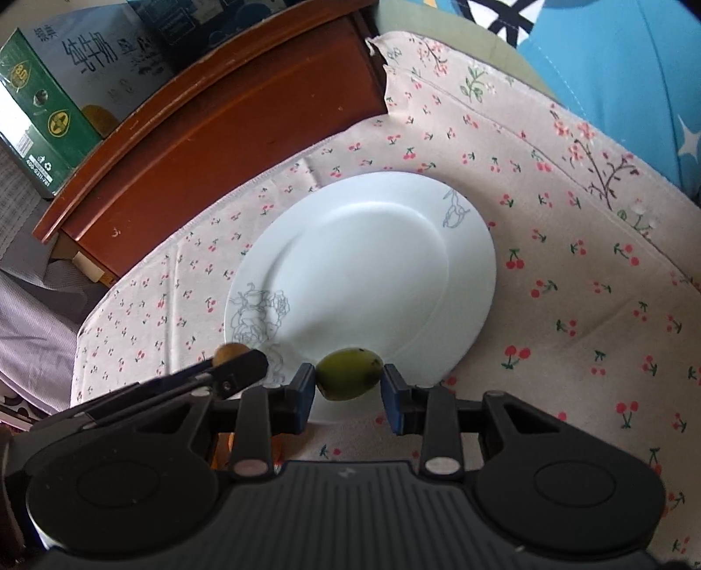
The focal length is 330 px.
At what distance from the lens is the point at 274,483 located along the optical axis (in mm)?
52

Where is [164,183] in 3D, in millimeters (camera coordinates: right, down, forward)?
(-212, -129, 321)

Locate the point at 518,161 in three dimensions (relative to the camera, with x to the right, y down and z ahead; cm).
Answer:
(12.3, -9.5, 19.5)

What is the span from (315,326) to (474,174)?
0.177 m

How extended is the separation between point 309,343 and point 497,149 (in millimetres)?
200

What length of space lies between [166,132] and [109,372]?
0.285m

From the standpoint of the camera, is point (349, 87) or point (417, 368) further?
point (349, 87)

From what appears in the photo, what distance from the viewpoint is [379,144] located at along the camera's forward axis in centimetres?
31.6

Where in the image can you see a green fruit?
(349,373)

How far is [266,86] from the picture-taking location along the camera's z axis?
0.281 m

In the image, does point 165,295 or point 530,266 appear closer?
point 530,266

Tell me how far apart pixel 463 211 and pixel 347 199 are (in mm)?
104

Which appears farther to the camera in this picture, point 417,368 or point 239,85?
point 239,85

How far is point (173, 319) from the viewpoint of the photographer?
11.83 inches

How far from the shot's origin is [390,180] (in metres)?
0.258

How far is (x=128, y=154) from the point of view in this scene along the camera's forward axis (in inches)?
10.75

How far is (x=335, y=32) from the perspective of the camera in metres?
0.255

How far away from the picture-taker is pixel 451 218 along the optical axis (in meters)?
0.216
